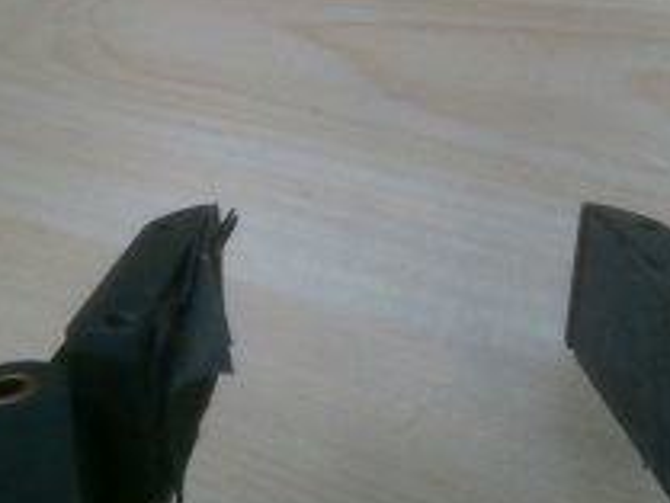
Assess if pixel (363, 126) is at a larger distance from the camera than pixel (511, 357).
Yes.
At what distance from the camera does pixel (463, 59) appear in inches? No need to be exact.
Its depth is about 6in.
Estimate the distance that separates pixel (267, 81) and pixel (511, 357). Give it in inches. No need to be exact.
It comes to 4in.
From where this photo was taken, how far away is pixel (267, 81) in inches? No need to be exact.
Somewhere near 7in.
Please determine how far apart pixel (363, 126) and pixel (277, 424) are. Give it in inches. No need to be exact.
I'd say 3in.
depth from camera for pixel (254, 328)
Give it in inches. No need to be exact.
Estimated at 6in.
Now find how far pixel (463, 59) is from pixel (639, 168). Give it in inches. No need to be exact.
That's roughly 2in.
For this image, determine the depth of pixel (277, 424). Give it in inches. No need to be exact.
The camera is 6in from pixel (277, 424).
